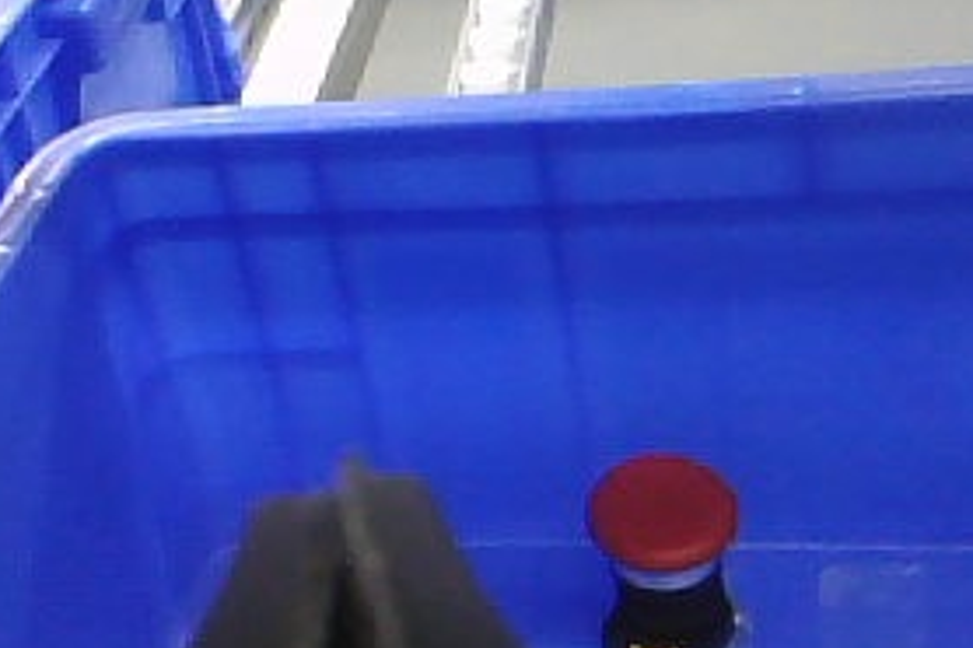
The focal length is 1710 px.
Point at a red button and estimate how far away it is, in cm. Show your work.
Pixel: (663, 509)
Edge pixels: (589, 513), (736, 513)
Size in pixels = 736 - 589 = 147 px
Physical size ~ 3.7 cm
Depth = focal length * physical size / size in pixels = 1710 * 3.7 / 147 = 43.0 cm
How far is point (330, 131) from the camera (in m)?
0.472
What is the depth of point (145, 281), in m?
0.510
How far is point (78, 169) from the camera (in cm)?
48.4
